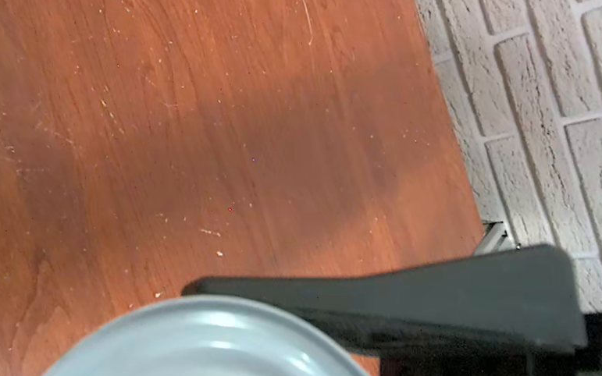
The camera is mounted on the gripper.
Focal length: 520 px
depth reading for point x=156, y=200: 319 millimeters
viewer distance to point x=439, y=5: 721 millimeters
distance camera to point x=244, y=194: 383 millimeters
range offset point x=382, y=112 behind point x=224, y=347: 477 millimeters
